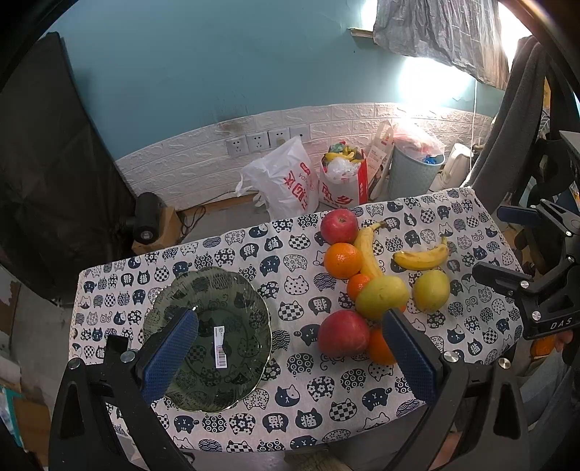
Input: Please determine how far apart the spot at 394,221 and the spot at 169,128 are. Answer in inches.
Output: Approx. 32.4 inches.
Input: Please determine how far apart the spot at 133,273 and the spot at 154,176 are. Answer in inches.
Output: Approx. 23.3 inches.
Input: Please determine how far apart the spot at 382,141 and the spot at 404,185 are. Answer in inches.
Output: Approx. 8.3 inches.
